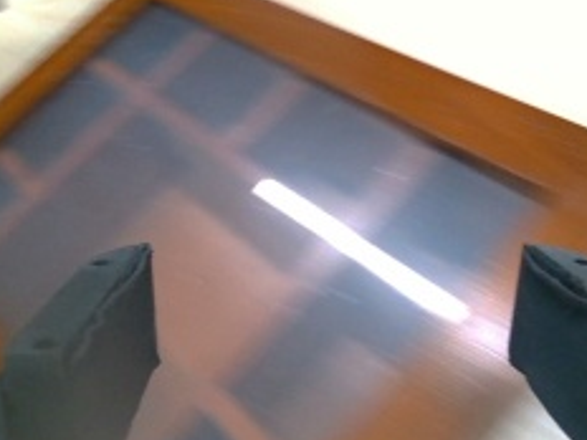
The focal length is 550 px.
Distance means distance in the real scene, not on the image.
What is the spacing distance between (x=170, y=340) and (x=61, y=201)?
0.120m

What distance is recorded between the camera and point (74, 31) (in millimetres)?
386

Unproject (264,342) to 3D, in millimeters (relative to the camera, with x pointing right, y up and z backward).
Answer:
(-12, -50, -224)

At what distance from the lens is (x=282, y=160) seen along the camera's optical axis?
0.269 m

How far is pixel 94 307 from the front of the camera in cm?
7.5

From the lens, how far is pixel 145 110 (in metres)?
0.322

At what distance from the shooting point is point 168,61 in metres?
0.336

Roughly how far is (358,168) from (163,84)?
14.2 centimetres

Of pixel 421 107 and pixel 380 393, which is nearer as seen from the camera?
pixel 380 393

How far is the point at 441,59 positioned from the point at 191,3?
17.2 cm

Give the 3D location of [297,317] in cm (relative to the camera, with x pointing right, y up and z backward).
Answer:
(0.2, -4.0, -22.5)

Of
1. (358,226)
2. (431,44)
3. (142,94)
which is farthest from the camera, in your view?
(142,94)

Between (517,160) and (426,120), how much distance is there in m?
0.045

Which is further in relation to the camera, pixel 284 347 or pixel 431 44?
pixel 431 44

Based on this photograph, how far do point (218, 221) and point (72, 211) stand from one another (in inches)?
3.65

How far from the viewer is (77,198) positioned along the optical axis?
0.994 ft

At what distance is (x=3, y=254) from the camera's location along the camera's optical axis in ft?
0.984

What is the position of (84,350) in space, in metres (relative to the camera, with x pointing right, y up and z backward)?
(-0.026, -0.017, -0.069)

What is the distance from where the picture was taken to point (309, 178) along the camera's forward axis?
259 mm

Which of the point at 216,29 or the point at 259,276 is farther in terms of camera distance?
the point at 216,29

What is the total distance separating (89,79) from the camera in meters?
0.354

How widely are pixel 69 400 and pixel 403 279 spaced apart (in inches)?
6.64

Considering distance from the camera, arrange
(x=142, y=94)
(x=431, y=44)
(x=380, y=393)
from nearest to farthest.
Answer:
(x=380, y=393) → (x=431, y=44) → (x=142, y=94)
